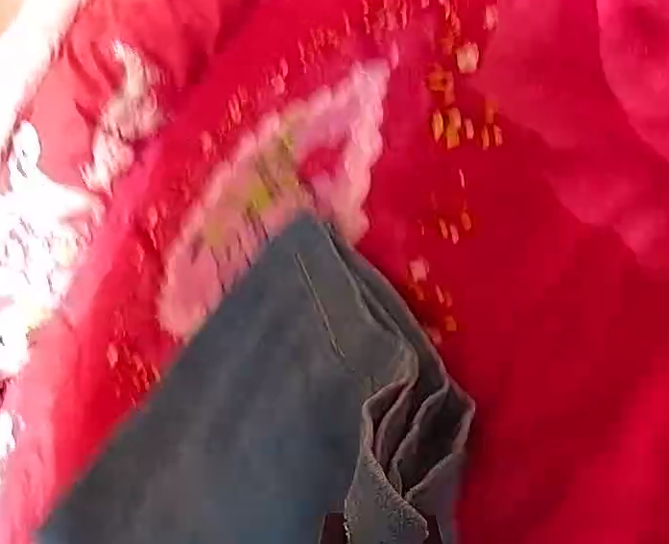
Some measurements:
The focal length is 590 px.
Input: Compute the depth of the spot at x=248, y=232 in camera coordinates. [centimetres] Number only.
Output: 34.2
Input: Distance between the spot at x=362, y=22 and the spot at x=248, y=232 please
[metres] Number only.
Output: 0.159
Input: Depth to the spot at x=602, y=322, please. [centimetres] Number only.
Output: 14.9
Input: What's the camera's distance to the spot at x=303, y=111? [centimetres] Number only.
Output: 36.3
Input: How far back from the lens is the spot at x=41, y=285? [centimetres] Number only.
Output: 66.8
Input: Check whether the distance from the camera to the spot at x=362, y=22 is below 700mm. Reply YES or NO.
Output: YES
